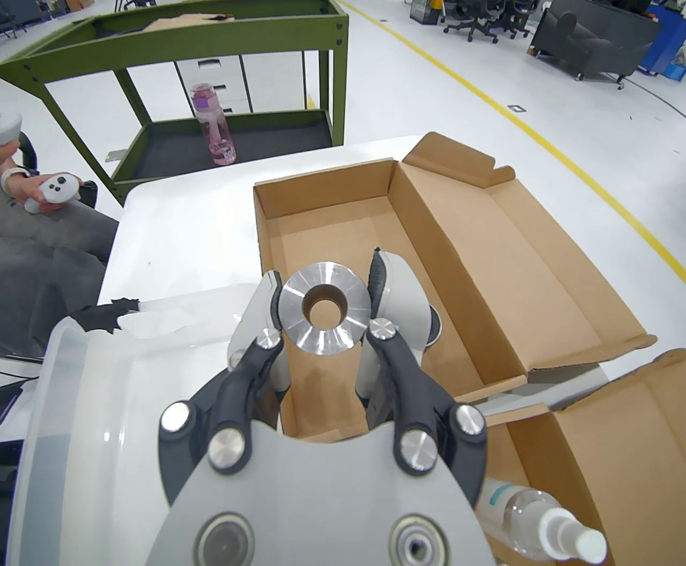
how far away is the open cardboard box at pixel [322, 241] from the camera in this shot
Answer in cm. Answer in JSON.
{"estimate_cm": 38.0}
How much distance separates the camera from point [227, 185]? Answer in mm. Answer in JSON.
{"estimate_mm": 464}
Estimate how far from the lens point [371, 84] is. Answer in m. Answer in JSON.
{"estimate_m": 2.100}
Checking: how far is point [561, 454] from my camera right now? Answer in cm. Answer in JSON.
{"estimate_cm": 18.5}
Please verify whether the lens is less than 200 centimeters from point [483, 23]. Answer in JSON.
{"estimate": false}
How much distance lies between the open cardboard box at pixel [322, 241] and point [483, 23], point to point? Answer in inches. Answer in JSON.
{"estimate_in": 183.6}
